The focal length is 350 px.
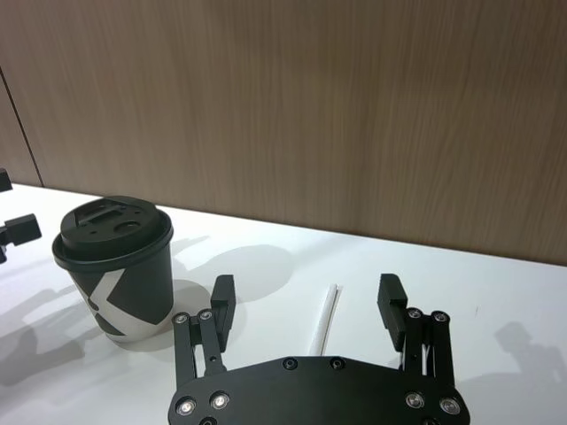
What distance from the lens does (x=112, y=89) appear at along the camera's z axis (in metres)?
0.42

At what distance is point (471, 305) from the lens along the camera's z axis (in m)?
0.32

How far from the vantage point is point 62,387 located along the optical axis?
9.83 inches

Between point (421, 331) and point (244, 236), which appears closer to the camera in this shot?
point (421, 331)

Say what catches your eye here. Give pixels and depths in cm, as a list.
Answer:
- straw (325,320): 30.4 cm

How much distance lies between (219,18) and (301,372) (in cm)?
34.7

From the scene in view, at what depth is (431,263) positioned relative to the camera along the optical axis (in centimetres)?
37.3

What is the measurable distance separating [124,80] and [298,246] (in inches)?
11.22

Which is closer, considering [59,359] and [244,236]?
[59,359]

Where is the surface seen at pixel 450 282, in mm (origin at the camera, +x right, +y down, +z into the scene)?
(165, 71, 345)

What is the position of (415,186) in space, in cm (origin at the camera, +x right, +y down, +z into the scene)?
(14.0, -2.7, 37.2)

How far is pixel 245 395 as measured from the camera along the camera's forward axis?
10.2 centimetres

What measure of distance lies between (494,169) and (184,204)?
373 mm

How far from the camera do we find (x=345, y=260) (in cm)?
38.3

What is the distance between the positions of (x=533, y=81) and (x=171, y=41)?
34.9 centimetres

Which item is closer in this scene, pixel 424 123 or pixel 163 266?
pixel 163 266

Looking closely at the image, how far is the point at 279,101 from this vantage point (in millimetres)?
368

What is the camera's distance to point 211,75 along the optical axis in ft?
1.24
